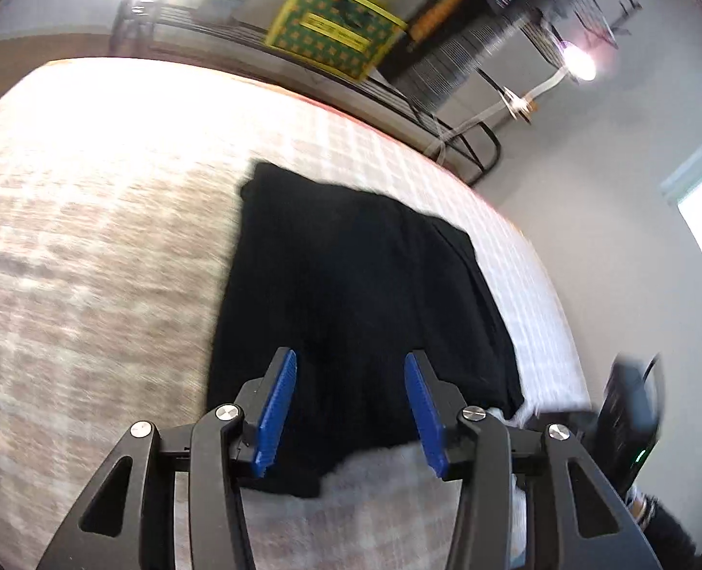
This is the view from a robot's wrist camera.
**Question:** distance from the spot at pixel 238,309 to the spot at pixel 467,289? Answer in inches.
**Answer:** It's about 8.1 inches.

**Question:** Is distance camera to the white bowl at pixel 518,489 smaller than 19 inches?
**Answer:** I don't see any white bowl in this image.

**Question:** How far do you reckon the spot at pixel 353,234 is from the black knit garment at pixel 357,285? Answer in inches.
**Answer:** Somewhere around 1.8 inches.

**Question:** Figure out whether the spot at pixel 379,110 or the spot at pixel 436,311 is nearer the camera.
**Answer:** I'd say the spot at pixel 436,311.

